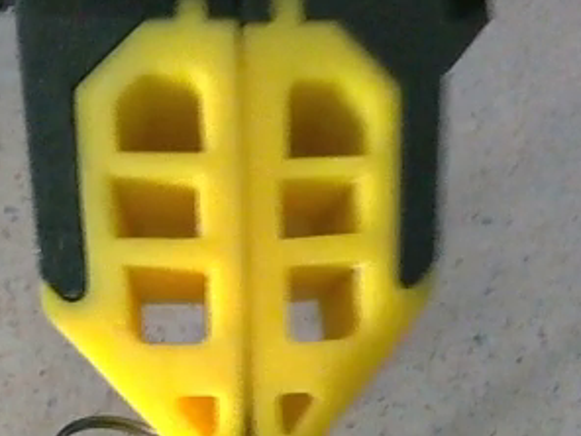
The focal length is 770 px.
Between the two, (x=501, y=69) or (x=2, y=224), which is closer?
(x=2, y=224)

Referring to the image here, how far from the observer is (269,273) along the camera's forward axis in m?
0.097

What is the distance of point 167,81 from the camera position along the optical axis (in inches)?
3.74

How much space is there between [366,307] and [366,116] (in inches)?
0.97

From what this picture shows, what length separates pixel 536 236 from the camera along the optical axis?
39.3 centimetres

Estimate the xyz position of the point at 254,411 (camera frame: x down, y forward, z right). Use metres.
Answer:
(0.025, 0.099, -0.005)

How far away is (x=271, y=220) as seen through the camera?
0.316ft

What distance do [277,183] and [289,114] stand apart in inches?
0.42

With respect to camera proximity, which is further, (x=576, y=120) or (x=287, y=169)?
(x=576, y=120)

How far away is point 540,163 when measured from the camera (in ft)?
1.362

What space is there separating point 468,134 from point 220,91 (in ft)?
1.100

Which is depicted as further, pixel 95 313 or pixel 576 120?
pixel 576 120

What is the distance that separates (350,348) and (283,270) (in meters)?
0.014

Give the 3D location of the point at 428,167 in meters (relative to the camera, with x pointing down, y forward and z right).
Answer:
(-0.006, 0.099, 0.018)

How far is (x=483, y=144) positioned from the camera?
1.348 feet

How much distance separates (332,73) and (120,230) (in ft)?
0.109

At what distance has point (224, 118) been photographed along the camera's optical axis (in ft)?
0.310

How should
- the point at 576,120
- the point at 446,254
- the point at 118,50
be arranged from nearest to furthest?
the point at 118,50
the point at 446,254
the point at 576,120

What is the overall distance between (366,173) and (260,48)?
0.067 ft

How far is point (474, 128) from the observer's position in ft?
1.358

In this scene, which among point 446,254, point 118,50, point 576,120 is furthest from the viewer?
point 576,120

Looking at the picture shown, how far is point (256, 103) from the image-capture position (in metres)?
0.095

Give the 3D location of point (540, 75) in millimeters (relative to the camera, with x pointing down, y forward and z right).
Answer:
(-82, 446, 145)
